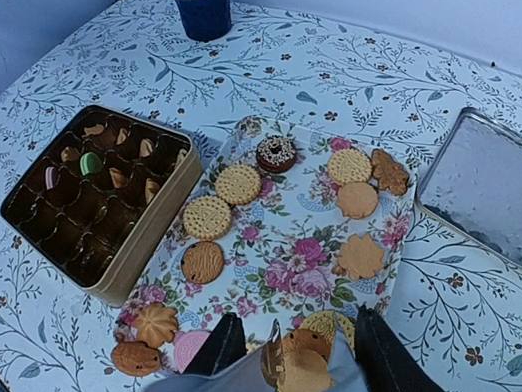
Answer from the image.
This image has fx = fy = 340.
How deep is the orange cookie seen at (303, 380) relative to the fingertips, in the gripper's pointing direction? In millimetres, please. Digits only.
59
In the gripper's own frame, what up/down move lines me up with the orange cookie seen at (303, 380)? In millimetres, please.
157 down
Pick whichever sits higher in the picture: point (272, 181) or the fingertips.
point (272, 181)
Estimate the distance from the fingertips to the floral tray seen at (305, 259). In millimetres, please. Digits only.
212
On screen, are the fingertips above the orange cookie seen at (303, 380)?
yes
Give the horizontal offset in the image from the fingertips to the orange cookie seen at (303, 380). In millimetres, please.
4 right
